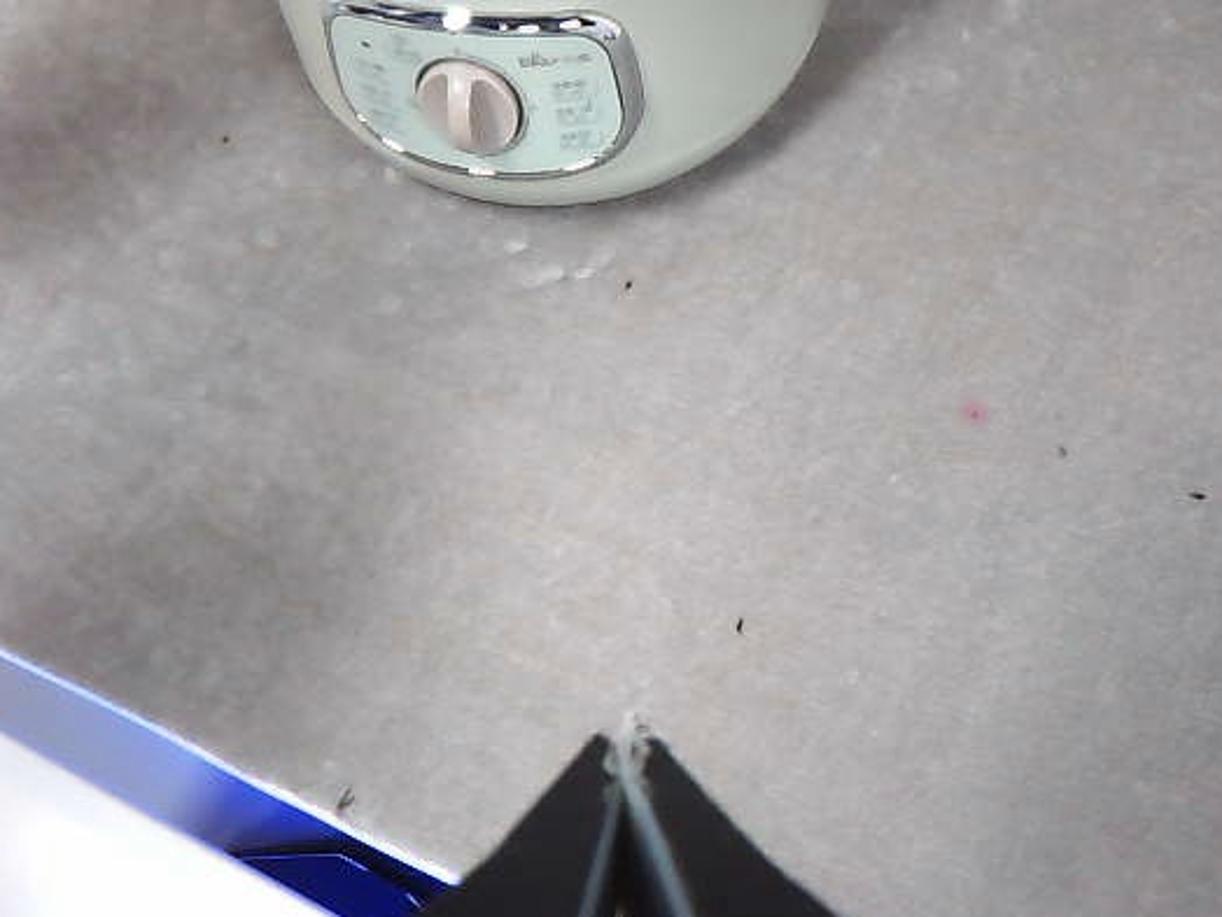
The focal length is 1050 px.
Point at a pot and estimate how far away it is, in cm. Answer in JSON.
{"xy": [544, 96], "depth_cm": 39.0}
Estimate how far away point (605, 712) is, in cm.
39.6
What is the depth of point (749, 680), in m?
0.397
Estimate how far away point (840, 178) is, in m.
0.477
